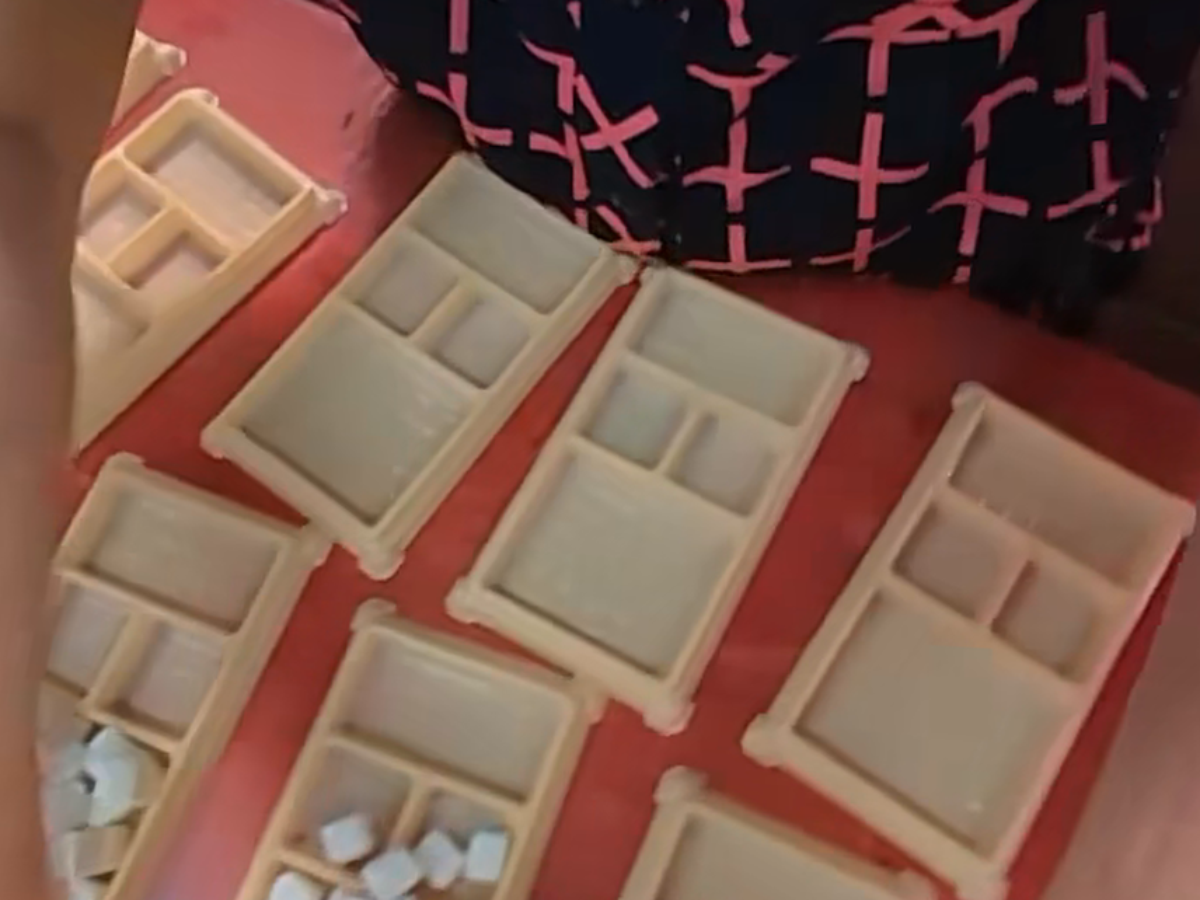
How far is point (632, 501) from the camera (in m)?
0.33
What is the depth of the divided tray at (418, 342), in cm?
36.1
